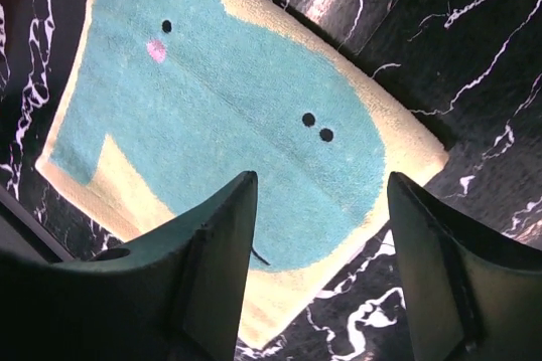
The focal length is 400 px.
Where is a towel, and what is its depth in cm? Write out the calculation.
Pixel: (197, 85)
Endpoints: (82, 30), (357, 249)
Size in pixels = √((357 − 82)² + (249 − 30)²) = 352 px
True size ≈ 24.6 cm
Depth = focal length × true size ÷ size in pixels = 400 × 24.6 ÷ 352 = 28.0 cm
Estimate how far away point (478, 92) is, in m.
0.203
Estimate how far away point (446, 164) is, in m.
0.220
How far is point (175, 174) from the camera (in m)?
0.289
